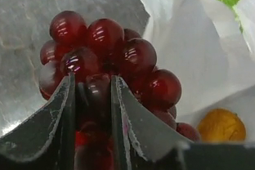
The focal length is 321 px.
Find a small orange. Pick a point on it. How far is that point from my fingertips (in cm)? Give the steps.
Where the fingertips would meet: at (95, 85), depth ≈ 14.9 cm
Small orange: at (222, 126), depth ≈ 36.9 cm
Ahead = object depth - fingertip depth = 36.9 - 14.9 = 22.0 cm
Right of the fingertips ≈ 14.4 cm
Down from the fingertips ≈ 7.8 cm
Straight-line distance = sqrt(ahead^2 + right^2 + down^2) = sqrt(22.0^2 + 14.4^2 + 7.8^2) = 27.4 cm
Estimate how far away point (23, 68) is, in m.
0.514
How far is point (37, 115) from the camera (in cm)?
9.9
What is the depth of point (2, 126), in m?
0.484
